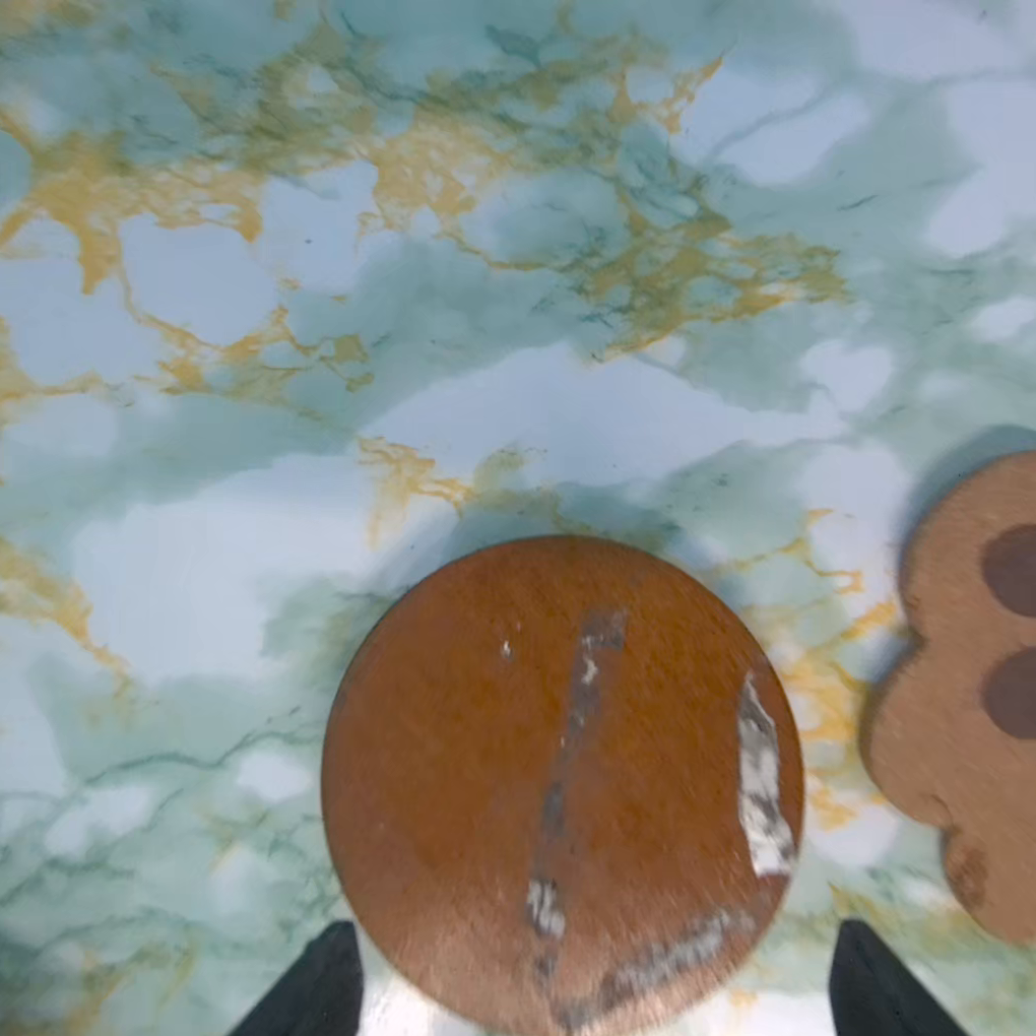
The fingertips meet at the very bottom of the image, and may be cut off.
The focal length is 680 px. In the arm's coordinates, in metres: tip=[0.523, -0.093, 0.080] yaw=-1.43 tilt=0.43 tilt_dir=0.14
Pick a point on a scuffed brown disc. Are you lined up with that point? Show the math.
Scuffed brown disc: at (559, 688)
Spot straight below the gripper: (580, 818)
Error right in the image: about -0.004 m
Error up in the image: about 0.026 m
Image right, in the arm's axes = (cos(yaw), sin(yaw)) = (cos(-1.43), sin(-1.43)) = (0.140, -0.990)
Image up, in the arm's axes = (-sin(yaw), cos(yaw)) = (0.990, 0.140)
Move = error right * image right + error up * image up = -0.004 * (0.140, -0.990) + 0.026 * (0.990, 0.140) = (0.025, 0.008) m
Goal = tip + move = (0.523, -0.093) + (0.025, 0.008) = (0.548, -0.085) m
Distance to move = sqrt(0.025^2 + 0.008^2) = 0.026 m
Lined up (within 0.02 m)? 0.026 >= 0.02, so no
